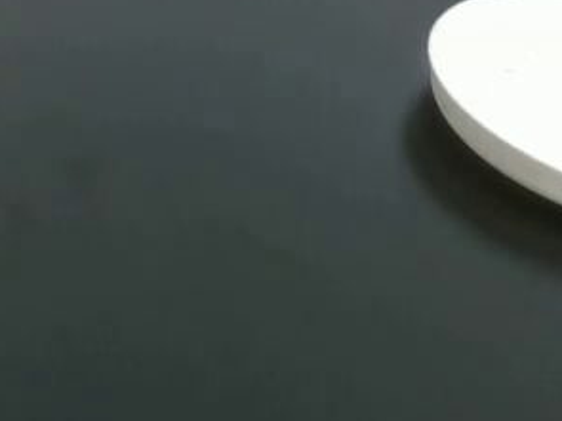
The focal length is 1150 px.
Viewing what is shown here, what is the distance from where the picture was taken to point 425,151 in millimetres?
513

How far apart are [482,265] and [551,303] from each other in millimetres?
29

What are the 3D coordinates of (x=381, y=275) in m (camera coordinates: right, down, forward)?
(0.038, 0.024, 0.436)

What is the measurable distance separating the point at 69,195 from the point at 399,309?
13.1cm

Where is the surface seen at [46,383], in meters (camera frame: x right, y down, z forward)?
(-0.073, 0.054, 0.352)

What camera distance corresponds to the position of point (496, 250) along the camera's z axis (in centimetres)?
46.4

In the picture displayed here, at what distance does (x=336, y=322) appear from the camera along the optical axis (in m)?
0.407

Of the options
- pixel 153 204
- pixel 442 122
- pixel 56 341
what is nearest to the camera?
pixel 56 341

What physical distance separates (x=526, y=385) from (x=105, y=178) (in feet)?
0.575

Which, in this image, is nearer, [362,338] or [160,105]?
[362,338]

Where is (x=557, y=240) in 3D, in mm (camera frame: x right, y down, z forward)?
(110, 13, 477)

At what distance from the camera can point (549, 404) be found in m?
0.395

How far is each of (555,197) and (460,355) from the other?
11.4 centimetres

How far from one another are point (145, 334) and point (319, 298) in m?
0.070

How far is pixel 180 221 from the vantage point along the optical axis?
1.429 feet

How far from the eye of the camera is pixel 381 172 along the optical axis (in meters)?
0.494

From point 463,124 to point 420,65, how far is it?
7.9 centimetres

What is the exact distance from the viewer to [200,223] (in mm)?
437

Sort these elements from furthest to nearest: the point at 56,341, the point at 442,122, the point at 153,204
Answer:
the point at 442,122, the point at 153,204, the point at 56,341

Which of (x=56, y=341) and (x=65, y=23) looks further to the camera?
(x=65, y=23)

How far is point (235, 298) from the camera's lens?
405 mm

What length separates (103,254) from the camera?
0.410 m

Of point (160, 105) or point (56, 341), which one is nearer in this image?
point (56, 341)
